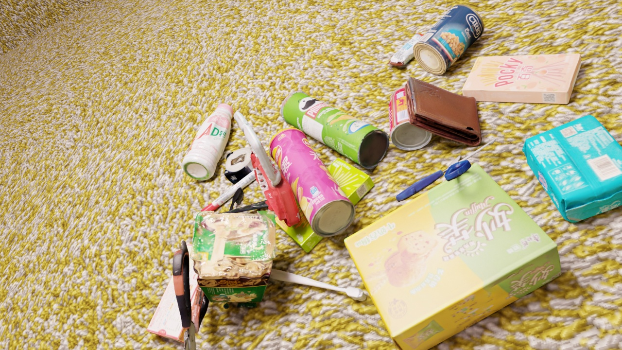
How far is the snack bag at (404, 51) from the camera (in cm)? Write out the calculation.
Edge pixels: (391, 64), (423, 34)
Real size parallel to the image plane ≈ 8.8 cm
Size in the image = √((423 - 391)² + (64 - 34)²) = 44 px
Focal length ≈ 450 px
Depth = focal length × real size / size in the image = 450 × 8.8 / 44 = 90.0 cm
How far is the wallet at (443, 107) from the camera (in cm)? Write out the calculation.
Edge pixels: (406, 100), (479, 124)
Real size parallel to the image plane ≈ 12.0 cm
Size in the image = √((479 - 406)² + (124 - 100)²) = 77 px
Depth = focal length × real size / size in the image = 450 × 12.0 / 77 = 70.1 cm
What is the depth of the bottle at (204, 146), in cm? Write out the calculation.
Edge pixels: (225, 103), (193, 178)
Real size parallel to the image plane ≈ 17.7 cm
Size in the image = √((225 - 193)² + (178 - 103)²) = 82 px
Depth = focal length × real size / size in the image = 450 × 17.7 / 82 = 97.1 cm
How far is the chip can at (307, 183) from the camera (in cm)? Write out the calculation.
Edge pixels: (275, 135), (342, 232)
Real size parallel to the image plane ≈ 18.7 cm
Size in the image = √((342 - 275)² + (232 - 135)²) = 118 px
Depth = focal length × real size / size in the image = 450 × 18.7 / 118 = 71.3 cm
